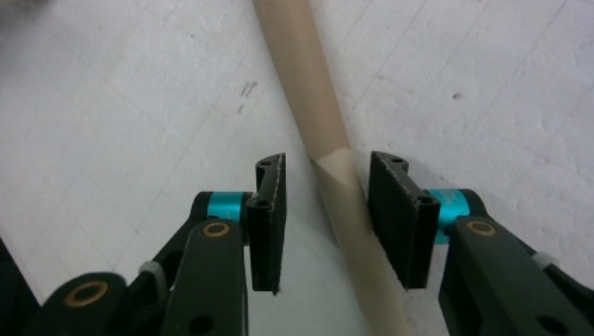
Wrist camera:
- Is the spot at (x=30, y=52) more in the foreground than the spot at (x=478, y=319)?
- no
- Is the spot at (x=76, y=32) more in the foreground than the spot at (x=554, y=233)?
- no
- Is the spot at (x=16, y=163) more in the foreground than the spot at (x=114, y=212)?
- no
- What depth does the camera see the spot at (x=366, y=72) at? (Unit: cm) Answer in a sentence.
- It's 11.7 cm away.
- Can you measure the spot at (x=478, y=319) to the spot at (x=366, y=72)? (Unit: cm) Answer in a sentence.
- That's roughly 8.9 cm.
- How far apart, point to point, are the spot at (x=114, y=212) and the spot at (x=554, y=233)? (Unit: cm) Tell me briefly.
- Roughly 18.4 cm.
